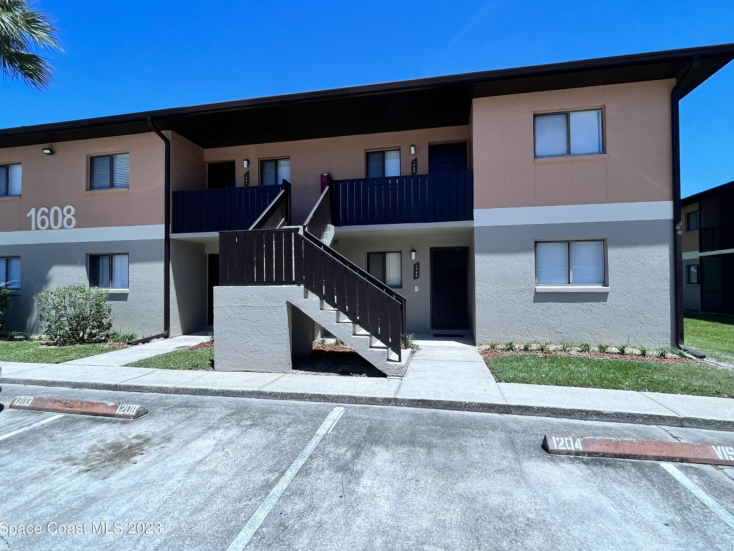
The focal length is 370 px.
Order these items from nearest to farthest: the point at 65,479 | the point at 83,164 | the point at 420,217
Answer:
the point at 65,479 → the point at 420,217 → the point at 83,164

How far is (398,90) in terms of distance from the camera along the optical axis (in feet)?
29.4

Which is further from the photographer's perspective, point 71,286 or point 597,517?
point 71,286

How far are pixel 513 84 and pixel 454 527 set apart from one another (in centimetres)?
926

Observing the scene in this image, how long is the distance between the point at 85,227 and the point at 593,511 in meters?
14.5

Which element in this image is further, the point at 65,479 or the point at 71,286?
the point at 71,286

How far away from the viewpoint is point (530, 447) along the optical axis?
160 inches

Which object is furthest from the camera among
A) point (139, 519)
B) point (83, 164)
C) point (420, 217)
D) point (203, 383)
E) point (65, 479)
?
point (83, 164)

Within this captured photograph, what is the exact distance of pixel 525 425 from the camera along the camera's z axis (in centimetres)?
470

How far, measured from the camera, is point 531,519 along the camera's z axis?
9.34 feet

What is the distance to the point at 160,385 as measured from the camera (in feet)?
20.3

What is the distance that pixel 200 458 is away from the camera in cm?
384

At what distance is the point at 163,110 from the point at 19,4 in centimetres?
518

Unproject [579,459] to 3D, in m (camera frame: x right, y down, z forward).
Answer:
(2.17, 1.88, 3.81)

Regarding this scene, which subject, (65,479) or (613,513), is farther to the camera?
(65,479)

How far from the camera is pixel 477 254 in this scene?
953 centimetres

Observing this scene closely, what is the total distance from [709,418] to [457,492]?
3.71 m

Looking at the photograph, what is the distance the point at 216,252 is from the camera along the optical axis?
1310 centimetres

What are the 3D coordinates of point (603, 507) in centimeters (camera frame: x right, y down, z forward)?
(191, 187, 300)

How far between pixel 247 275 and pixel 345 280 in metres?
1.98

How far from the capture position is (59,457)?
12.7ft

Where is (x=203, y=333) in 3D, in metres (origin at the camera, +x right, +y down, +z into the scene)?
(-5.47, 1.92, 12.43)

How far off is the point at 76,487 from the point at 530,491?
4001mm
